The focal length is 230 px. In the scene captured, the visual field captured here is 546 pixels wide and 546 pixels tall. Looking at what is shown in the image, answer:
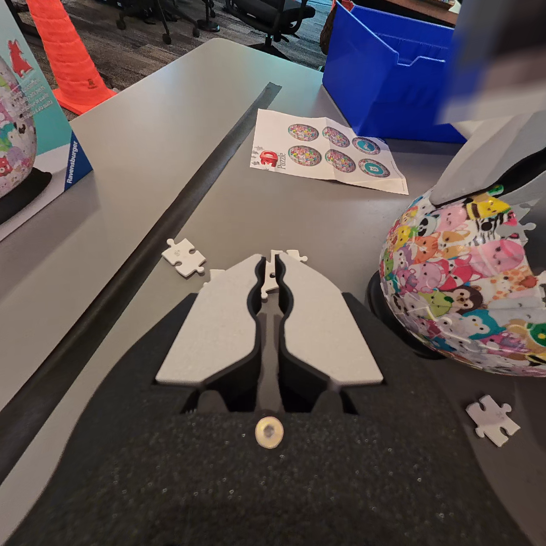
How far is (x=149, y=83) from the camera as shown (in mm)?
333

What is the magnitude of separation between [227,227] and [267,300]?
0.273 ft

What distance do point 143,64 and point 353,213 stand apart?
2.350 meters

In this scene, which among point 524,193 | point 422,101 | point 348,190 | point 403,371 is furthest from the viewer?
point 422,101

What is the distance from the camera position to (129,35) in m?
1.949

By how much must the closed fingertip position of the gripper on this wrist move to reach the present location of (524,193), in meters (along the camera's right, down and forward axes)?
(0.128, -0.030, -0.028)

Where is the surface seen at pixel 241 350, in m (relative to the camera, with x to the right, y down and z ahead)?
(-0.010, 0.024, 0.071)

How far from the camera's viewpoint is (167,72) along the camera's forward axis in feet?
1.177

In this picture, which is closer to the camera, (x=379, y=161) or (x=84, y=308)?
(x=84, y=308)

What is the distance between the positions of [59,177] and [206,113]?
0.206m

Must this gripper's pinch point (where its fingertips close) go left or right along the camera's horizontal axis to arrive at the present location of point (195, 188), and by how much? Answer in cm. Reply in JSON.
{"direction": "left", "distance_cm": 8.0}

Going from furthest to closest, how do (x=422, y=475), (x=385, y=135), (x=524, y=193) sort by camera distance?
(x=385, y=135) > (x=524, y=193) > (x=422, y=475)

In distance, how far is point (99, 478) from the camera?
4.3 centimetres

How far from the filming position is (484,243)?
10.7 centimetres

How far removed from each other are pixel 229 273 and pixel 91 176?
0.217 metres

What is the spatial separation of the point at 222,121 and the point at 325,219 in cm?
20.6

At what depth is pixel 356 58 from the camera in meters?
0.337

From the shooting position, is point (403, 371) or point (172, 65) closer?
point (403, 371)

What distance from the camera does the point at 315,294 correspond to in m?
0.094

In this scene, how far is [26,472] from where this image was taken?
0.115 m

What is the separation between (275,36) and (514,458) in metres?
2.658

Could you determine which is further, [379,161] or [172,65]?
[172,65]

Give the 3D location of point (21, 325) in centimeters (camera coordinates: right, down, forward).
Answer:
(-16.3, 3.4, 14.8)

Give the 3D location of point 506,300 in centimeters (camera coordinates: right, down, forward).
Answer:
(10.5, 1.2, 10.3)

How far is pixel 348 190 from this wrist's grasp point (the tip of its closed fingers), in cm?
19.7

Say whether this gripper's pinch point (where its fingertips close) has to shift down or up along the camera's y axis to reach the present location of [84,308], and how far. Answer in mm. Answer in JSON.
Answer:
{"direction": "down", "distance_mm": 35}

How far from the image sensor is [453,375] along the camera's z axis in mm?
183
